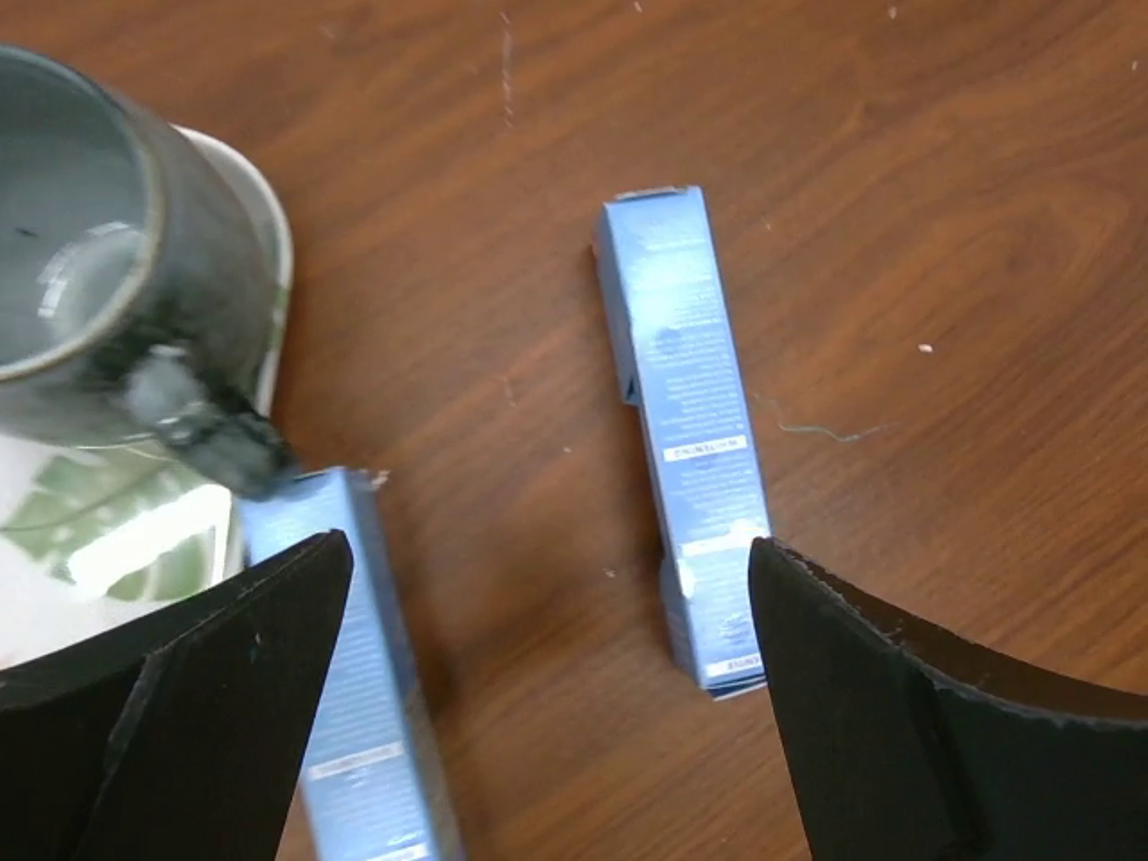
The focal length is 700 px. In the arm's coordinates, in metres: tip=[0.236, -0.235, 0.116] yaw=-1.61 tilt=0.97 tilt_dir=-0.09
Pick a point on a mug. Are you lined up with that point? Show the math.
Mug: at (137, 278)
Where the gripper would land, going straight down: (535, 539)
Offset right in the picture ≈ -0.092 m
Offset up in the picture ≈ 0.059 m
Picture right, in the arm's axes = (cos(yaw), sin(yaw)) = (cos(-1.61), sin(-1.61)) = (-0.039, -0.999)
Picture up, in the arm's axes = (-sin(yaw), cos(yaw)) = (0.999, -0.039)
Move = offset right × picture right + offset up × picture up = -0.092 × (-0.039, -0.999) + 0.059 × (0.999, -0.039) = (0.063, 0.090) m
Target = tip + move = (0.236, -0.235) + (0.063, 0.090) = (0.299, -0.145) m
Length of the move = √(0.063² + 0.090²) = 0.110 m
Lined up (within 0.02 m)? 0.110 ≥ 0.02, so no
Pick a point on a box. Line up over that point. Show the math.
Box: at (675, 357)
Where the gripper would land, going straight down: (535, 539)
Offset right in the picture ≈ 0.043 m
Offset up in the picture ≈ 0.058 m
Picture right, in the arm's axes = (cos(yaw), sin(yaw)) = (cos(-1.61), sin(-1.61)) = (-0.039, -0.999)
Picture up, in the arm's axes = (-sin(yaw), cos(yaw)) = (0.999, -0.039)
Move = offset right × picture right + offset up × picture up = 0.043 × (-0.039, -0.999) + 0.058 × (0.999, -0.039) = (0.056, -0.045) m
Target = tip + move = (0.236, -0.235) + (0.056, -0.045) = (0.292, -0.280) m
Length of the move = √(0.056² + (-0.045)²) = 0.072 m
Lined up to begin with (within 0.02 m)? 0.072 ≥ 0.02, so no
